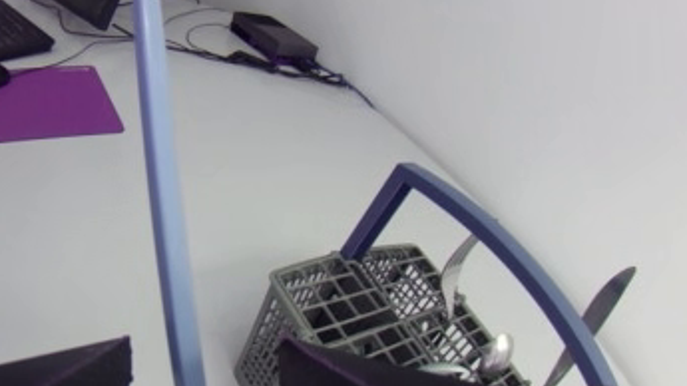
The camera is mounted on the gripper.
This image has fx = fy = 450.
further back: the smooth blue handle at pixel (498, 253) or the cutlery basket at pixel (337, 323)	The cutlery basket.
the surface at (271, 291) z-depth	287 millimeters.
the surface at (259, 197) depth estimate	561 millimeters.
farther of the surface at (556, 158) and the surface at (204, 14)	The surface at (204, 14).
farther target (the surface at (313, 219), the surface at (299, 2))	The surface at (299, 2).
the surface at (590, 281) camera distance	658 millimeters.
3D dist the cutlery basket at pixel (337, 323) to the surface at (313, 219)	301 millimeters.
